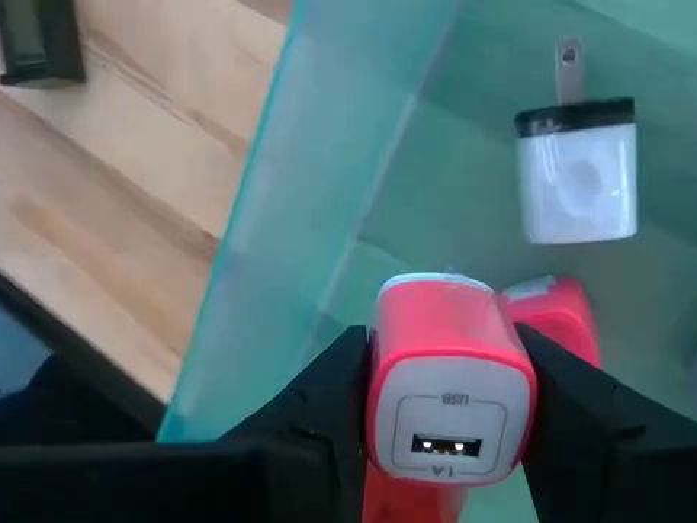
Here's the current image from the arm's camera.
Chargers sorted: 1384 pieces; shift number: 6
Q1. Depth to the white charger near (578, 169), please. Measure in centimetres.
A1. 11

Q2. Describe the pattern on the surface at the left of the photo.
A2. It has a light wood grain with darker brown streaks.

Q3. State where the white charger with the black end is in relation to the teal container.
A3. It is inside the teal container.

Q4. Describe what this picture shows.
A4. A black gripper holds a red-and-white USB wall charger over a translucent teal bin with other chargers in it, beside a wooden surface.

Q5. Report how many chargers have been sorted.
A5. 1384 pieces

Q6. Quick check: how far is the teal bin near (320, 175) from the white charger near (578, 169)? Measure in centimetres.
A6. 10

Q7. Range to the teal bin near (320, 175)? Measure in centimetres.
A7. 18

